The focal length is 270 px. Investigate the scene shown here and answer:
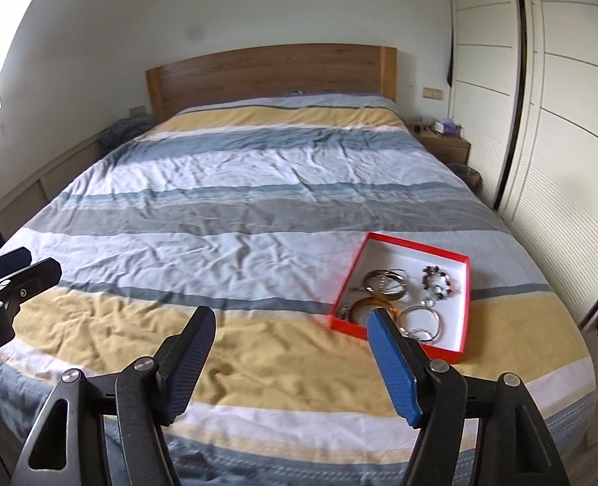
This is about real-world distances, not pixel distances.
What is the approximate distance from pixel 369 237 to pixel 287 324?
0.760ft

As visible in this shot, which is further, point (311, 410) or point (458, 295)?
point (458, 295)

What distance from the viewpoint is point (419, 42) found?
4.705ft

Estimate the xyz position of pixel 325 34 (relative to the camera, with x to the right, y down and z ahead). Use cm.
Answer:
(19.6, -145.3, 146.6)

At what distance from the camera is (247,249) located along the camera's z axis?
54.5 cm

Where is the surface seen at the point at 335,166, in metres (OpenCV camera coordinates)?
(0.126, -0.260, 0.886)

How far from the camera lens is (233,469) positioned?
0.220 metres

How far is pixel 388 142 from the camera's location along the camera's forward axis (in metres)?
1.123

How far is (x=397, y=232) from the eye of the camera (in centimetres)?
56.1

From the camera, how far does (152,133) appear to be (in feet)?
4.714

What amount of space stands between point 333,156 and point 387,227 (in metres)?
0.489

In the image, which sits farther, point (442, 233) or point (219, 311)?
point (442, 233)

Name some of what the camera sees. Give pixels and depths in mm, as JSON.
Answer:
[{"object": "red jewelry box", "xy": [463, 301], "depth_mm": 394}]

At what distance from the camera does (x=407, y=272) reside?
1.529ft

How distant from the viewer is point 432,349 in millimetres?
317

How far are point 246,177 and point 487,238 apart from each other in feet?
2.368

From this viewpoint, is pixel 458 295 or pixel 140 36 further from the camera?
pixel 140 36

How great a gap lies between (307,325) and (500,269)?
41.9 cm
